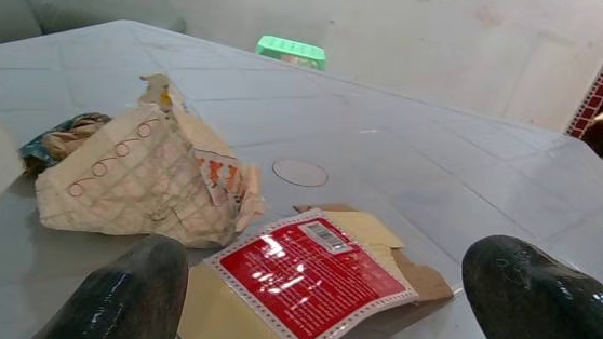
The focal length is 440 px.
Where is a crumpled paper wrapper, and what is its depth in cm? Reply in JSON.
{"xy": [144, 185], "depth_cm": 23.3}
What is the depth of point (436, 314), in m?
0.244
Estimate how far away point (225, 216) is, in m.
0.248
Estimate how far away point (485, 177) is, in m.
0.456
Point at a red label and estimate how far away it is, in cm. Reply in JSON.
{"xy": [300, 276], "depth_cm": 22.6}
